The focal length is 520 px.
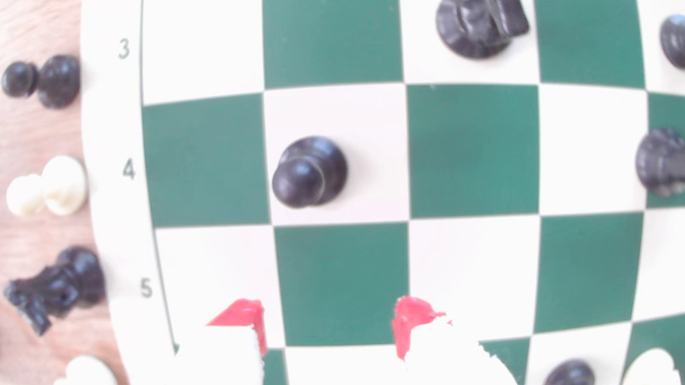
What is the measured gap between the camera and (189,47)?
0.132 m

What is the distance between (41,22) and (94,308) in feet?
0.330

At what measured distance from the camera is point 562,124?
12.9 centimetres

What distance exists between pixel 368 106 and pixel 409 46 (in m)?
0.019

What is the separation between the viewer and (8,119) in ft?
0.463

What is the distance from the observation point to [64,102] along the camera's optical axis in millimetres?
136

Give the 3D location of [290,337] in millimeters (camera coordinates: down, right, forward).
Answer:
(42, -15, 144)

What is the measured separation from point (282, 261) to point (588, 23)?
0.112 m

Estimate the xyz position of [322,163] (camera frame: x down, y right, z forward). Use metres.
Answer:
(-0.007, -0.005, 0.127)

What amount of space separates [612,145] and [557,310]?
0.052 meters

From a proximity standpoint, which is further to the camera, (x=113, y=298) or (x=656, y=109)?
(x=113, y=298)

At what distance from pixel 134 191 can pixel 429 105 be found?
0.287 feet

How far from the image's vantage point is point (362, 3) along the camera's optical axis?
5.01 inches

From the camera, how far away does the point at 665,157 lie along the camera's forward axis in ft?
0.375

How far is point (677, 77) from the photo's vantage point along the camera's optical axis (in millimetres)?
122

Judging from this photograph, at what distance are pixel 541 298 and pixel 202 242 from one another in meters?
0.099

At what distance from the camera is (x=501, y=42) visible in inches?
4.74

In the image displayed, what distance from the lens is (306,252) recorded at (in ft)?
0.458

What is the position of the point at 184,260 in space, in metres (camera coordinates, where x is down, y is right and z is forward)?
(0.020, -0.046, 0.143)
